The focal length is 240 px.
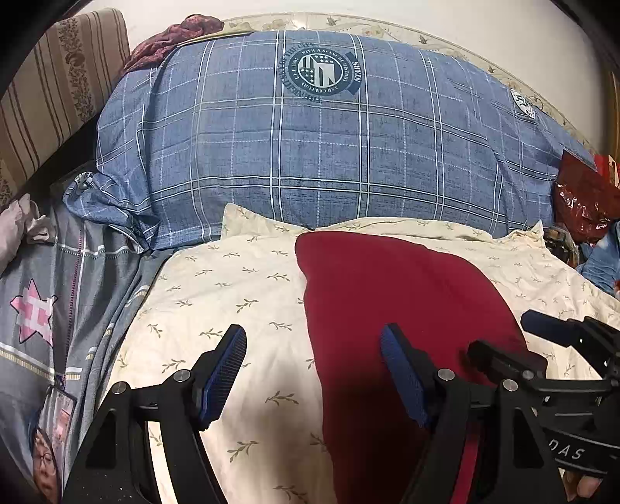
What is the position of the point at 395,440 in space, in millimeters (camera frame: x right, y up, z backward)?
(44, -95, -96)

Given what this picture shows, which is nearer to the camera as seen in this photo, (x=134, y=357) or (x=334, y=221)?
(x=134, y=357)

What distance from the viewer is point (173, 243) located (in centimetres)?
39.2

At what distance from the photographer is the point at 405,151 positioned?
374 mm

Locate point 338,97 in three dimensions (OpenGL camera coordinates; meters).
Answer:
(0.046, 0.295, -0.349)

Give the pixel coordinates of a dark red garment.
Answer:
[391,310]

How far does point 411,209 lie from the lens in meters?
0.40

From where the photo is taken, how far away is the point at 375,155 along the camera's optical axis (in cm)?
37.6

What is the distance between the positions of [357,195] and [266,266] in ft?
0.65

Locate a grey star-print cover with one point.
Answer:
(42, 302)

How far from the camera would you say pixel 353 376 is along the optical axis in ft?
0.42

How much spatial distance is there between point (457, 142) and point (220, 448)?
1.867ft

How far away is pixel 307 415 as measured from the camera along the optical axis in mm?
152

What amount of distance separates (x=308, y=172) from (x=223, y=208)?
0.511ft

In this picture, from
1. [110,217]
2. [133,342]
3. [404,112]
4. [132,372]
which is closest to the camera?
[132,372]

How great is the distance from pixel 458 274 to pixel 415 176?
258 mm

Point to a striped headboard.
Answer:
(50, 85)

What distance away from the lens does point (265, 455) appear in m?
0.12

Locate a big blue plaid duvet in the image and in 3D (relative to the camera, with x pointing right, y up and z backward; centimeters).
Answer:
(329,154), at (2.9, 18.3, -37.4)

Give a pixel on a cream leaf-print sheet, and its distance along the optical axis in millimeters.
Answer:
[232,294], 257 millimeters

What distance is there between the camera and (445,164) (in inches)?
15.00

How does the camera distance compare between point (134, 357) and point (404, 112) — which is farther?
point (404, 112)
